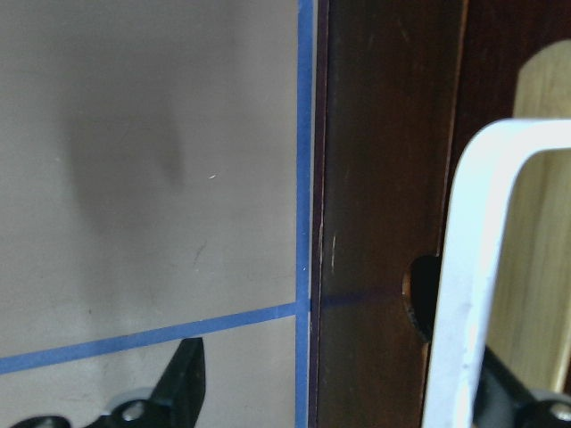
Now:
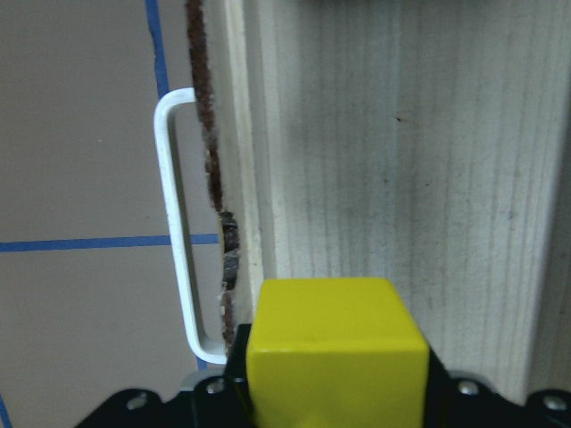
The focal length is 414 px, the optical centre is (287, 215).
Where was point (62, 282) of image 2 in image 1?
out of view
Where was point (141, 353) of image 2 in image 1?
out of view
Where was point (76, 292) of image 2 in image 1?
out of view
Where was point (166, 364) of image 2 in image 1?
out of view
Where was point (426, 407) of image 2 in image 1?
on the gripper
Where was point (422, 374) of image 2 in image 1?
on the gripper
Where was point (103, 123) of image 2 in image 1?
out of view
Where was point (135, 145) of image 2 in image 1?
out of view
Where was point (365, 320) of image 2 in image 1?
out of view
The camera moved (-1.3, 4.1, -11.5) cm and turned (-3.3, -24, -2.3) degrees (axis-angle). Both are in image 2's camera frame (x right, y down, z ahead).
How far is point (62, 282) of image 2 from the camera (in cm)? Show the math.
In image 1: out of view, so can't triangulate
Depth by eye ≈ 41.6 cm
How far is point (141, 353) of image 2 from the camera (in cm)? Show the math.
In image 1: out of view, so can't triangulate
Depth by eye ≈ 43.8 cm
